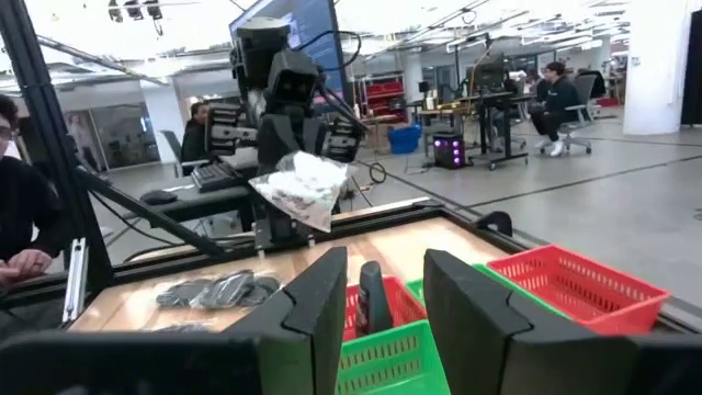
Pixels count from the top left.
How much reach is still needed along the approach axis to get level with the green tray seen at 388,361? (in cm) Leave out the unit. 18.1
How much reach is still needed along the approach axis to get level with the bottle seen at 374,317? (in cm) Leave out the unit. 21.0
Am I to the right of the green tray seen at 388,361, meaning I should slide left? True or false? false
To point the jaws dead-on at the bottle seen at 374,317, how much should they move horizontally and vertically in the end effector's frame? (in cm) 1.3 to the right / 19.2 down
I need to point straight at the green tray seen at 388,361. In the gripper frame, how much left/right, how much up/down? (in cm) 2.6 to the right / 22.4 down
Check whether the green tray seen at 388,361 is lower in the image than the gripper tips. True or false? true
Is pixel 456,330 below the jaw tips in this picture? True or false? true
